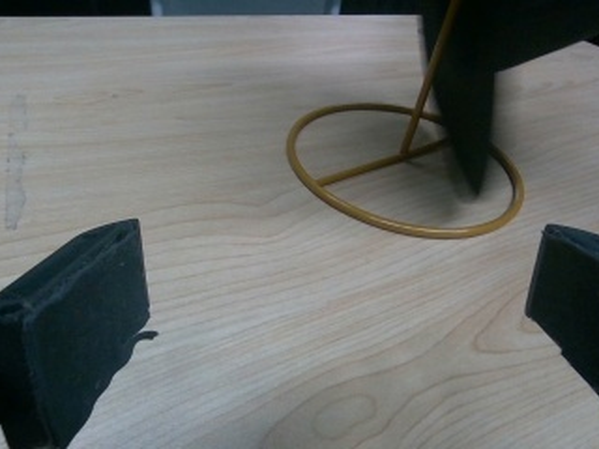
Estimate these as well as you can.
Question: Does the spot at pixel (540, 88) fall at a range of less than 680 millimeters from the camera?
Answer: Yes.

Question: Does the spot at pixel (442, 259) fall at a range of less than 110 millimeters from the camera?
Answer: No.

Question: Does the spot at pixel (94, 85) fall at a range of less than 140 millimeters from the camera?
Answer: No.

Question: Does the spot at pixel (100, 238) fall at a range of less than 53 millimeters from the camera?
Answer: No.

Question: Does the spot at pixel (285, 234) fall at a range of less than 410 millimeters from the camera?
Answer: Yes.

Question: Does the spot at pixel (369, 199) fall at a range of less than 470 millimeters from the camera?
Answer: Yes.

